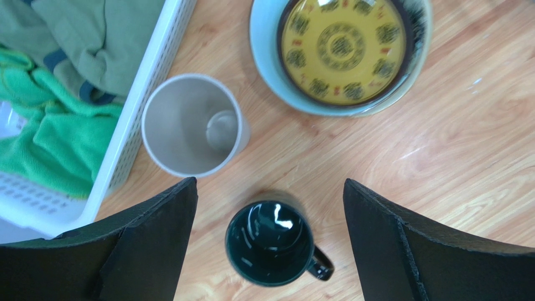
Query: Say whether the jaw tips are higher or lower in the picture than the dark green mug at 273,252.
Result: Higher
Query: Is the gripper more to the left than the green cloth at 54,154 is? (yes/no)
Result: No
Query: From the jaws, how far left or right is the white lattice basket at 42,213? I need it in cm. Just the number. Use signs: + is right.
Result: -23.7
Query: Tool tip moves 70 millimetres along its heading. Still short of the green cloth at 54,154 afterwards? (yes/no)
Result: Yes
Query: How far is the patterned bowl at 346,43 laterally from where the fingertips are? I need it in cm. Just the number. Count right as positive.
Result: +8.6
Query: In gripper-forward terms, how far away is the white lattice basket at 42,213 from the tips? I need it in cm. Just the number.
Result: 4.6
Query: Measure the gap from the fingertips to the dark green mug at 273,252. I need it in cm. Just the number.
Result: 21.8
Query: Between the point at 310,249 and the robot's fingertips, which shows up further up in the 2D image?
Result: The robot's fingertips
